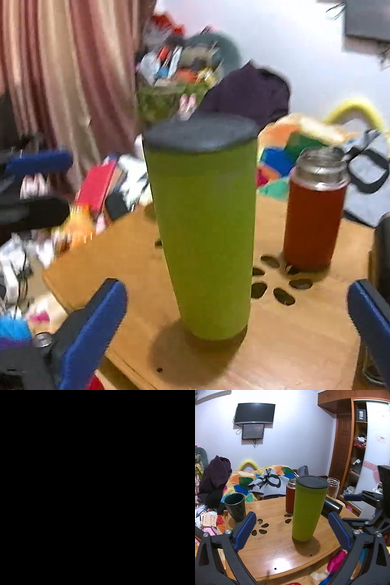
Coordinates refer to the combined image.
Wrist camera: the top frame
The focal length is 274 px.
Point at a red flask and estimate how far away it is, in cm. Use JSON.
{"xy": [314, 210], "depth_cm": 26.1}
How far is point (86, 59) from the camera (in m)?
1.468
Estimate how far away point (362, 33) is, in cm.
128.2
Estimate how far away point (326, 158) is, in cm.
25.6
